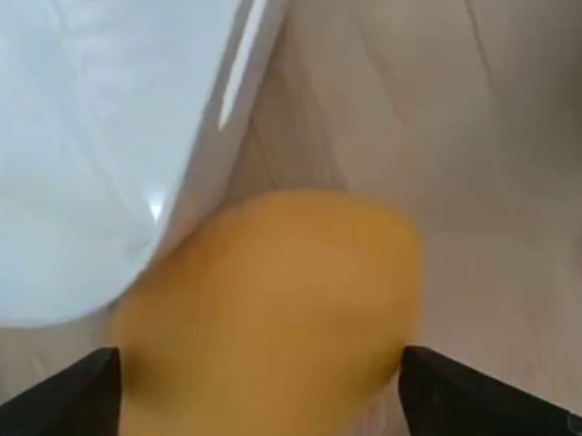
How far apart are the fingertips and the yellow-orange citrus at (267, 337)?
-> 0.9 cm.
